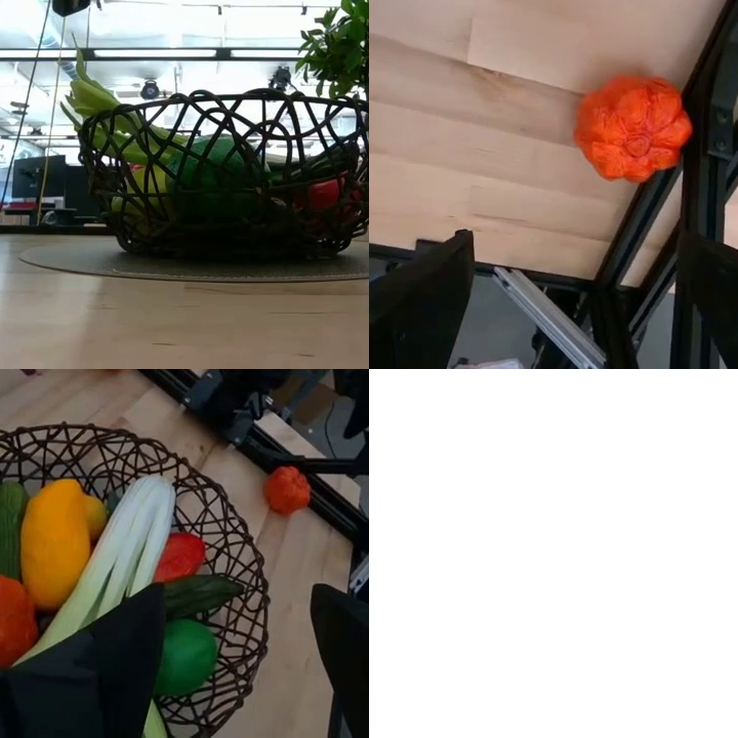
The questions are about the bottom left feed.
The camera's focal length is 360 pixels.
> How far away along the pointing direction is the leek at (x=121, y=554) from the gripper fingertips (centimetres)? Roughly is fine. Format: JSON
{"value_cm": 20}
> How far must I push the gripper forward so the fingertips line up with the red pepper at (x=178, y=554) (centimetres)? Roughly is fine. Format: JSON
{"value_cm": 26}
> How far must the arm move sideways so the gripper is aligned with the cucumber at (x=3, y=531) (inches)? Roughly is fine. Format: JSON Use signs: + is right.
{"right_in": -8}
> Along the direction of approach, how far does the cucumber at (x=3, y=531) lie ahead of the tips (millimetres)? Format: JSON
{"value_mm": 205}
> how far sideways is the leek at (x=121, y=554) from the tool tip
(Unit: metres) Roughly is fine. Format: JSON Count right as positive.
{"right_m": -0.09}
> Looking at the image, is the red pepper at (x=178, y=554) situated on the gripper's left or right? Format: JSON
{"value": "left"}
